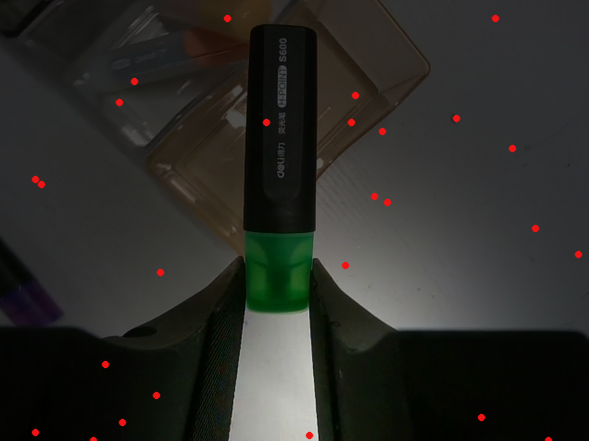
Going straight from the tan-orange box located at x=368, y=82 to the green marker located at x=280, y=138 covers 7 inches.
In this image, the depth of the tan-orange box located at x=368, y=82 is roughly 11 inches.
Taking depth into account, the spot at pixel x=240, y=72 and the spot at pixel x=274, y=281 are 7 inches apart.
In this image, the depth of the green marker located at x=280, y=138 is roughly 5 inches.
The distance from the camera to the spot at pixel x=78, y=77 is 9 inches.
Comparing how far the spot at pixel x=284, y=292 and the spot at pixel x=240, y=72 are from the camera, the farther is the spot at pixel x=240, y=72.
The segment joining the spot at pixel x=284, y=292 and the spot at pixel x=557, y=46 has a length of 13 inches.
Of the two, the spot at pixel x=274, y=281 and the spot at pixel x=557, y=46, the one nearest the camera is the spot at pixel x=274, y=281.
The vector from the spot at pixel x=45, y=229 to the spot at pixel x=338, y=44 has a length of 10 inches.
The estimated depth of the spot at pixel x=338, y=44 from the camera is 10 inches.
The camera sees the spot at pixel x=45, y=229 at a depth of 10 inches.
